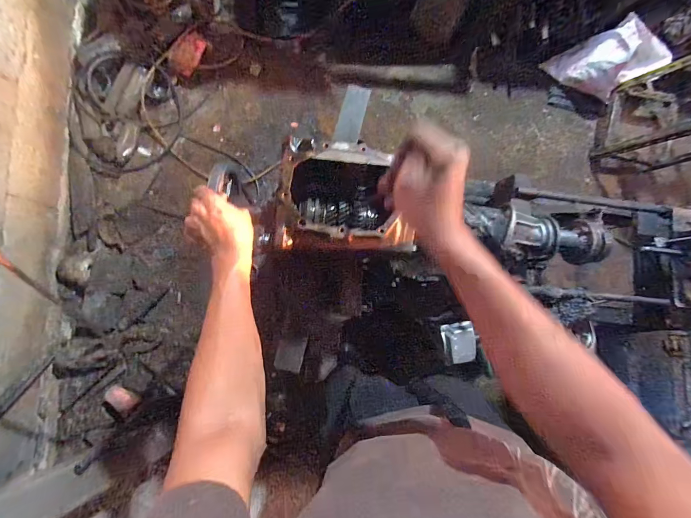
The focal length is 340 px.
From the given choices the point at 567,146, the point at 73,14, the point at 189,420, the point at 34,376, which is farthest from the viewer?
the point at 567,146

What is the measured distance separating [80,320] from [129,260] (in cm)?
24.8

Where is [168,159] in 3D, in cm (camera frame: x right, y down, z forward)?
(-68.2, -38.2, 131.3)

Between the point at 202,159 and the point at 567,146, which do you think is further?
the point at 567,146

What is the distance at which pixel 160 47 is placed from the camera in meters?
1.306

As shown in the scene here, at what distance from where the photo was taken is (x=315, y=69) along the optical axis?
1.458 meters

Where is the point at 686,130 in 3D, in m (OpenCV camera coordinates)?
(1.230, -0.465, 1.230)

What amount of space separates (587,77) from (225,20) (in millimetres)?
1545

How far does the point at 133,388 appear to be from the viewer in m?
1.249

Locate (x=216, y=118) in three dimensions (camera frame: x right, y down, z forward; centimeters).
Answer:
(-51.1, -55.7, 134.7)

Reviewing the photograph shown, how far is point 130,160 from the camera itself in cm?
128.6

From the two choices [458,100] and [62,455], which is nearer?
[62,455]

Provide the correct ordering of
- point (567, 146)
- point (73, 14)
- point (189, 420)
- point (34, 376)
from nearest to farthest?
point (189, 420) < point (34, 376) < point (73, 14) < point (567, 146)

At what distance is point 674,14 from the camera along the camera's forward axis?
4.830 feet

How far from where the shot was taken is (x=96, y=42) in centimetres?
125.0

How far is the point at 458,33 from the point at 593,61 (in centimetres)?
58.1

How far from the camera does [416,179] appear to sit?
0.316 meters

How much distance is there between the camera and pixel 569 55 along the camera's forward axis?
4.794ft

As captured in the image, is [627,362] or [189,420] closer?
[189,420]

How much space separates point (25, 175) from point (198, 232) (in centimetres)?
98.1

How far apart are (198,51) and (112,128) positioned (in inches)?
17.74

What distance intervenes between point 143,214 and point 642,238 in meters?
1.538

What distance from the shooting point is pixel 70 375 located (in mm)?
1170
